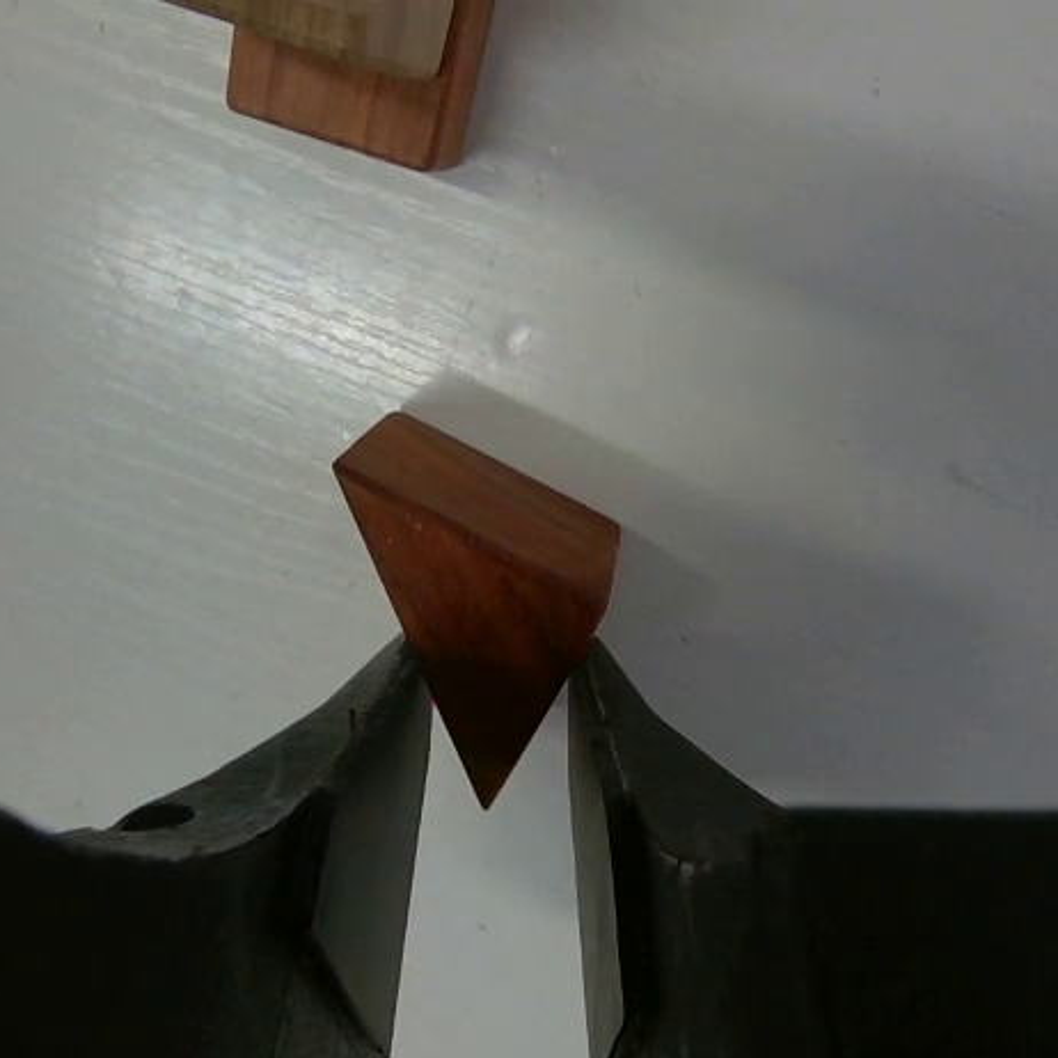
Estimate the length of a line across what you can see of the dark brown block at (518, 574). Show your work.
Real size: about 3.7 cm
Opposite edges: (404, 626), (619, 529)
Size in pixels = sqrt((619 - 404)^2 + (626 - 529)^2) = 236 px
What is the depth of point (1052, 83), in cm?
11.4
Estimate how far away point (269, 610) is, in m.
0.17
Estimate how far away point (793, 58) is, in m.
0.12
